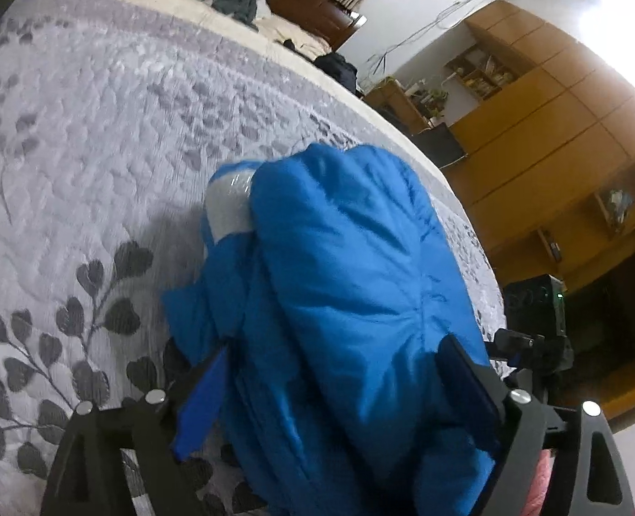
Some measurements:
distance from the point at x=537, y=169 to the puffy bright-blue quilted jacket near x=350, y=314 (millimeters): 2017
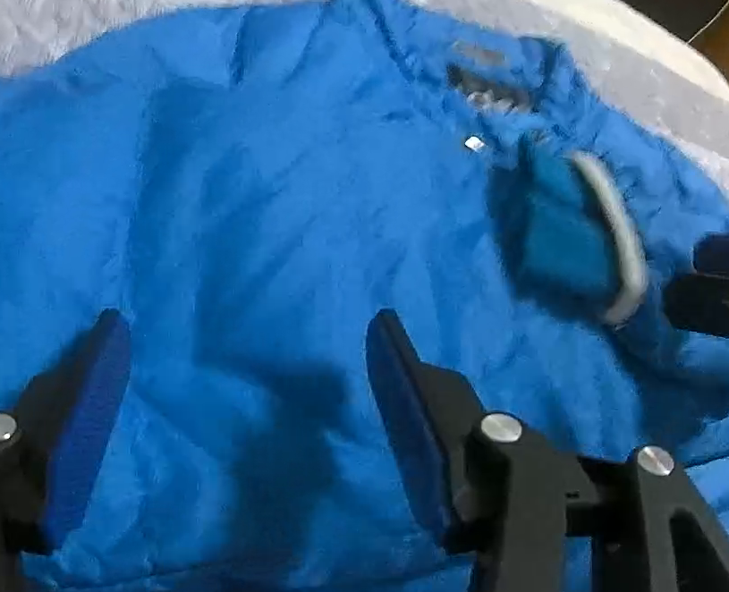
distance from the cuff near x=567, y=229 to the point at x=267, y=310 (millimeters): 118
